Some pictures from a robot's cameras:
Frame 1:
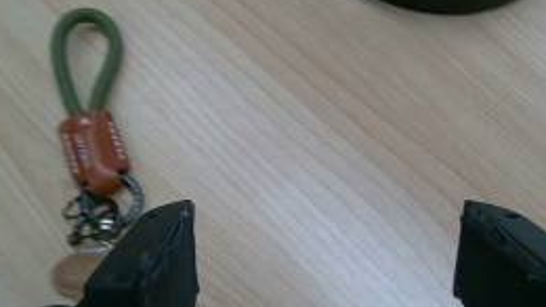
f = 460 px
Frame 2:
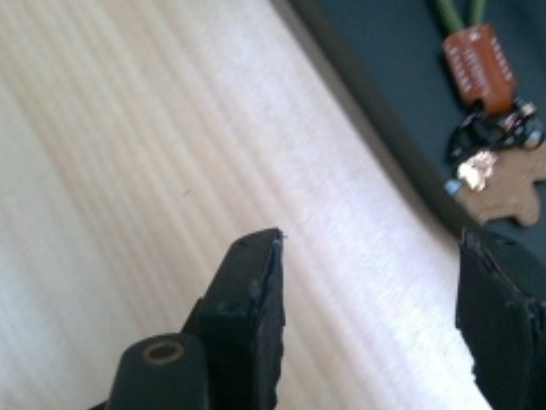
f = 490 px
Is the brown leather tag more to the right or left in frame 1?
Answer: left
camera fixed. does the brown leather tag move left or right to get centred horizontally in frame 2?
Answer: left
